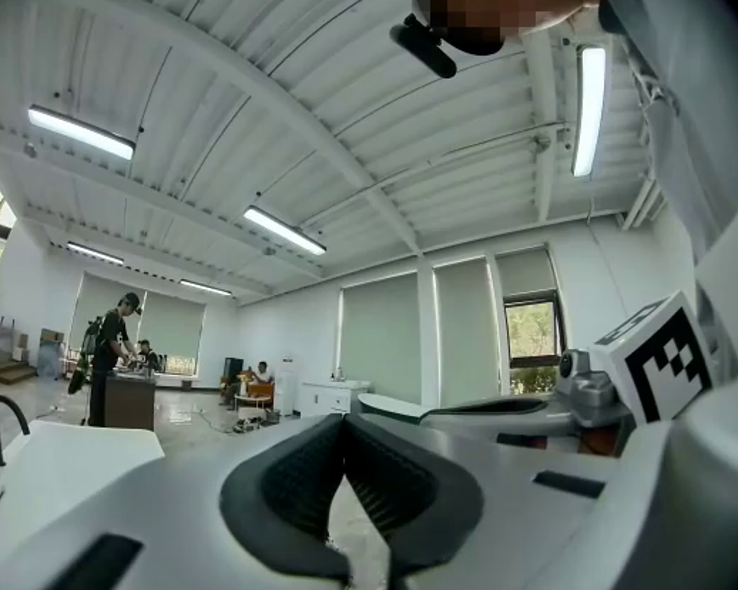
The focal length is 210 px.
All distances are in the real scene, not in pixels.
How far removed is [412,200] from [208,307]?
4.79 metres

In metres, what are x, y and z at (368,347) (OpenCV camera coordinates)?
(-0.003, 0.795, 3.233)

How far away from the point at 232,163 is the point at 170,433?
303.0cm

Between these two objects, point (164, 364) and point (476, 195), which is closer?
point (476, 195)

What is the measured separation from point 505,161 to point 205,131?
256.3cm

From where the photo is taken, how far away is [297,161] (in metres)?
1.71

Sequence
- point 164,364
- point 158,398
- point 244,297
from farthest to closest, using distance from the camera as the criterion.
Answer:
point 244,297, point 164,364, point 158,398

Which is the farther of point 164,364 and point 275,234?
point 164,364

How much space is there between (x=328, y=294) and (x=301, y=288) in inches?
31.38

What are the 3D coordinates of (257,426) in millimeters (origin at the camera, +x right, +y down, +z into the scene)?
(-1423, 1718, 2261)

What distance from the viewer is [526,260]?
2.49 meters

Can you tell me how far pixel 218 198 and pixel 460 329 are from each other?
329.8cm

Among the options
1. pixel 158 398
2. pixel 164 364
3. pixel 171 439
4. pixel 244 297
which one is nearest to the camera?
pixel 171 439

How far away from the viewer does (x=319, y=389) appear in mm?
2816

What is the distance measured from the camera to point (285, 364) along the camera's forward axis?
142.99 inches

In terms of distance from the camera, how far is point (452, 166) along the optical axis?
181.7 cm

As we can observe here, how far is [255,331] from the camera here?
471.3 centimetres

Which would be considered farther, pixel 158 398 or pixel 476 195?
pixel 158 398

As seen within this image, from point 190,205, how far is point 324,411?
3.16m

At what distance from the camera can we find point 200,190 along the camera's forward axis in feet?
5.91

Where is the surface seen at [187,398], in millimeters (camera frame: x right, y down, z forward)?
(-3640, 2070, 3145)

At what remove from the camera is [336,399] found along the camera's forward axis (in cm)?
263.3

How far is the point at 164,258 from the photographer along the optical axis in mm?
2803
